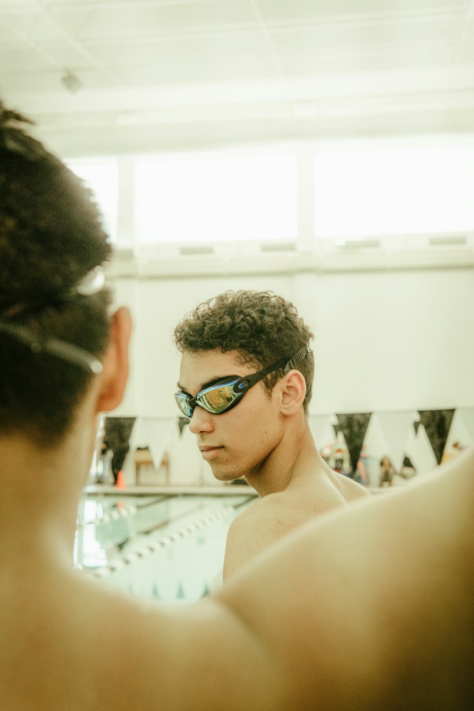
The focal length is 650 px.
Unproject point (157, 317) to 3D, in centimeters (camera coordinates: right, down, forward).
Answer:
(-147, -70, 1205)

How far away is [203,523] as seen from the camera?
831cm

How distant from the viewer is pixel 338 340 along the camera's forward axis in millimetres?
11211

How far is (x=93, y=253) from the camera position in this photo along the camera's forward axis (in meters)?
0.59

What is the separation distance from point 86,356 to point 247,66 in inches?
365

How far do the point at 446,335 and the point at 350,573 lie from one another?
1107cm

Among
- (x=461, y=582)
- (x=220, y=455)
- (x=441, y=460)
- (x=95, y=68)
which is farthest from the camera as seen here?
(x=95, y=68)

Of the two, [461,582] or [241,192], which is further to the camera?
[241,192]

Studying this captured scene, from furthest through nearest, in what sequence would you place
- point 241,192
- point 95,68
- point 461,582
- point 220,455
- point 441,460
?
point 241,192 → point 95,68 → point 441,460 → point 220,455 → point 461,582

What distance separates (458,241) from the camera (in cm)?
1077

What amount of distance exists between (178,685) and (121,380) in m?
0.26

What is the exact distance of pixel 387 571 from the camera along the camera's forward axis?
0.48m

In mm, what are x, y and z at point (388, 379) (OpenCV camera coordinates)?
(2575, 407, 11055)

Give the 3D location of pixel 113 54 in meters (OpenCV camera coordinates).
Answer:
(-1.63, -3.99, 8.61)

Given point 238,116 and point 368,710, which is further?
point 238,116

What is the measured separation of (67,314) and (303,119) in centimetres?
1095

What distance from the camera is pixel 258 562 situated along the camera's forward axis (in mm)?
513

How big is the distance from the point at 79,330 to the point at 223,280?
11203 millimetres

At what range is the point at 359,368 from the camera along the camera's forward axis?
36.6 feet

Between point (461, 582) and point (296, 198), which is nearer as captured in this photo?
point (461, 582)

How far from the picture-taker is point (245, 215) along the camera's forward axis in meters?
11.2

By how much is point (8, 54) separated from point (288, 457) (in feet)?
28.9

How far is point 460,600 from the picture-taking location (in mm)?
464
